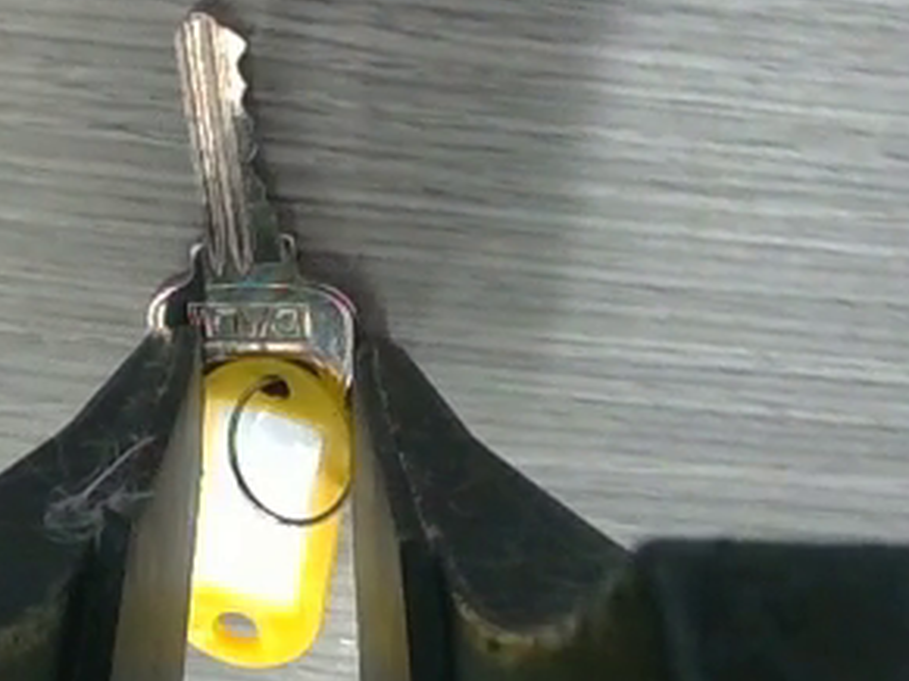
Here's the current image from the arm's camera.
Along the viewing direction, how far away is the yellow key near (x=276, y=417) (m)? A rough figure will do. 0.14 m
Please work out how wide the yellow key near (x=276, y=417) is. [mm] 16 mm
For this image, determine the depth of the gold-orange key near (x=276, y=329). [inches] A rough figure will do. 6 in
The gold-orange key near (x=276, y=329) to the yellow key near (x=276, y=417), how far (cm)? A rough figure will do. 1 cm
